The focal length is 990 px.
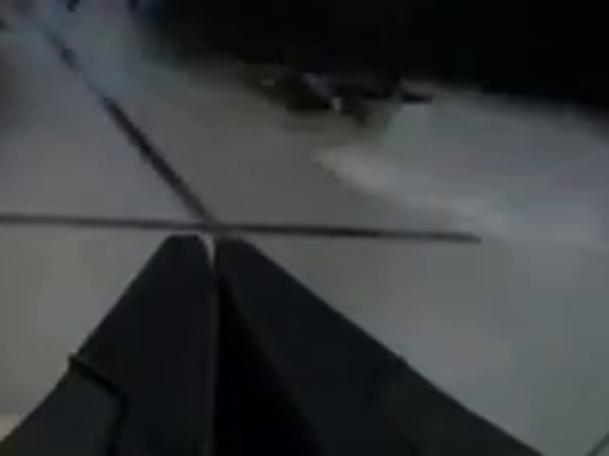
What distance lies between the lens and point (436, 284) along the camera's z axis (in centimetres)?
311.4

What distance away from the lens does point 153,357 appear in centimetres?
7.6

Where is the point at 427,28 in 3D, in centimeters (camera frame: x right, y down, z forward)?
(1.7, -2.8, 14.3)

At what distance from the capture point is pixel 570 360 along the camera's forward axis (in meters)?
2.879

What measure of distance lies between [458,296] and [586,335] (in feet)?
1.159

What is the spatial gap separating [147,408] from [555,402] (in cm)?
267.5

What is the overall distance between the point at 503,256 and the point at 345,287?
74.2 cm

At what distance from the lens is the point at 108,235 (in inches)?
115.45

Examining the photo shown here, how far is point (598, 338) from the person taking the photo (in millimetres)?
3044

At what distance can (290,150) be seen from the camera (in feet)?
12.709

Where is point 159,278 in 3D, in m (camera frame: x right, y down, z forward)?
(-0.013, 0.005, 0.090)

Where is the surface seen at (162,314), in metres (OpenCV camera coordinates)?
(-0.012, 0.007, 0.084)

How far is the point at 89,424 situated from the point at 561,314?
3163mm

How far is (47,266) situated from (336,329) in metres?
2.706

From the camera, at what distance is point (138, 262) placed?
2.839 meters

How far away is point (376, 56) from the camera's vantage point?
14.8 cm

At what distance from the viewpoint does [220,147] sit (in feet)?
12.150

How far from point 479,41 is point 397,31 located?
1.1 cm
